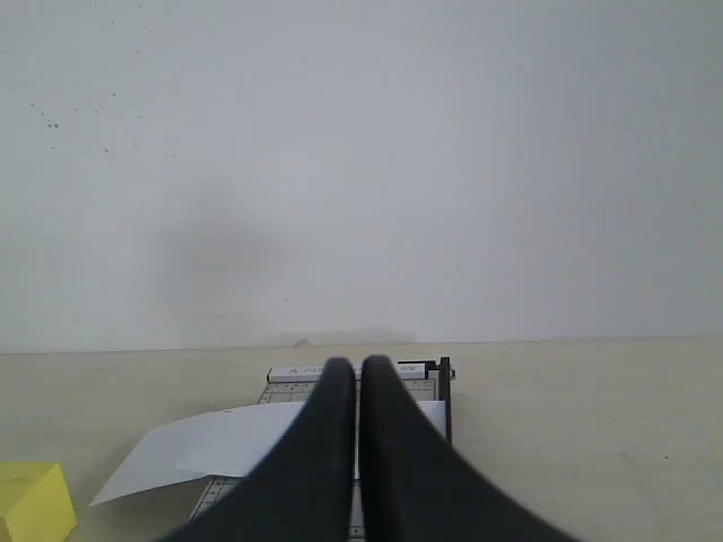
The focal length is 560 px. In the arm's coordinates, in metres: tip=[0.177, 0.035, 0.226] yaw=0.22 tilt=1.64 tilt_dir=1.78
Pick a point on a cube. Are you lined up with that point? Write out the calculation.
Cube: at (34, 501)
Going straight down, the gripper lands: below the image
Gap right in the image ≈ -0.262 m
Gap up in the image ≈ 0.245 m
Image right, in the arm's axes = (cos(yaw), sin(yaw)) = (cos(0.22), sin(0.22)) = (0.976, 0.218)
Image up, in the arm's axes = (-sin(yaw), cos(yaw)) = (-0.218, 0.976)
Move = gap right × image right + gap up × image up = -0.262 × (0.976, 0.218) + 0.245 × (-0.218, 0.976) = (-0.309, 0.182) m
Target = tip + move = (0.177, 0.035) + (-0.309, 0.182) = (-0.132, 0.217) m
Distance to move = √((-0.309)² + 0.182²) = 0.359 m
Lined up (within 0.02 m)? 0.359 ≥ 0.02, so no
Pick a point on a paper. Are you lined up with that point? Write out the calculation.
Paper: at (205, 446)
Going straight down, the gripper lands: below the image
Gap right in the image ≈ -0.152 m
Gap up in the image ≈ 0.307 m
Image right, in the arm's axes = (cos(yaw), sin(yaw)) = (cos(0.22), sin(0.22)) = (0.976, 0.218)
Image up, in the arm's axes = (-sin(yaw), cos(yaw)) = (-0.218, 0.976)
Move = gap right × image right + gap up × image up = -0.152 × (0.976, 0.218) + 0.307 × (-0.218, 0.976) = (-0.215, 0.266) m
Target = tip + move = (0.177, 0.035) + (-0.215, 0.266) = (-0.038, 0.301) m
Distance to move = √((-0.215)² + 0.266²) = 0.342 m
Lined up (within 0.02 m)? 0.342 ≥ 0.02, so no
